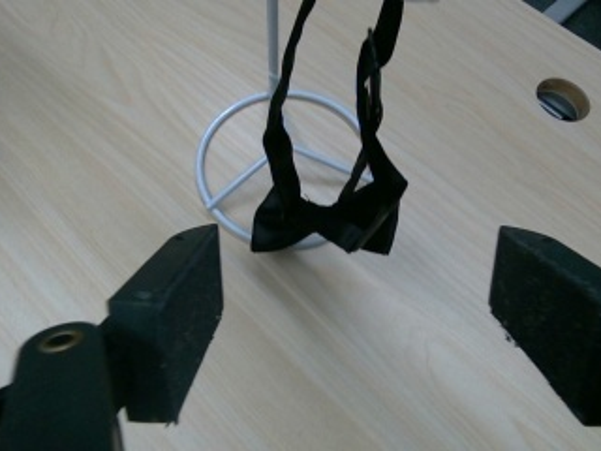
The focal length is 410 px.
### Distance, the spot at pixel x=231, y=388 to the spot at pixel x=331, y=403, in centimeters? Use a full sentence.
A string stretched from the spot at pixel x=231, y=388 to the spot at pixel x=331, y=403 would measure 6.1 centimeters.

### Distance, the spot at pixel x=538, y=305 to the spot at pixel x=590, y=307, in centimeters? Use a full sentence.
A string stretched from the spot at pixel x=538, y=305 to the spot at pixel x=590, y=307 would measure 1.5 centimeters.

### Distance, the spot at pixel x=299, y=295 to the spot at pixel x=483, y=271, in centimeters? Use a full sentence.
A string stretched from the spot at pixel x=299, y=295 to the spot at pixel x=483, y=271 would measure 13.3 centimeters.

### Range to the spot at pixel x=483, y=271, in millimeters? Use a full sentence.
The spot at pixel x=483, y=271 is at a depth of 286 millimeters.

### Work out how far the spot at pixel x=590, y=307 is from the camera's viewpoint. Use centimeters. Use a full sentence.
From the lens, the spot at pixel x=590, y=307 is about 6.6 centimeters away.

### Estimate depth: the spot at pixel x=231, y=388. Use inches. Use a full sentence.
The estimated depth of the spot at pixel x=231, y=388 from the camera is 9.9 inches.

